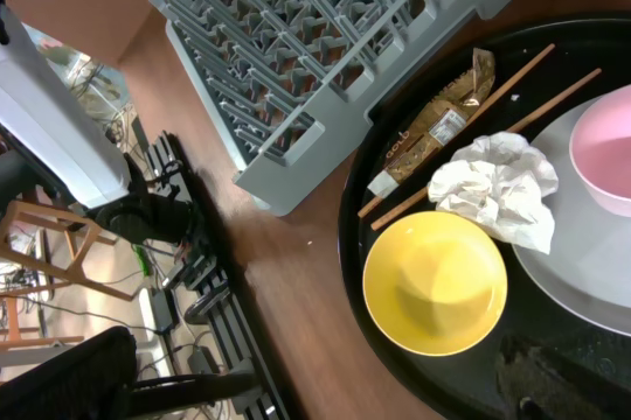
### Shifting my gaze from the white tissue to the pink cup in this shot, do my eyes move right or left?
Right.

### Quick one, camera's view: which side of the white tissue is farther from the gripper, left or right?
Right.

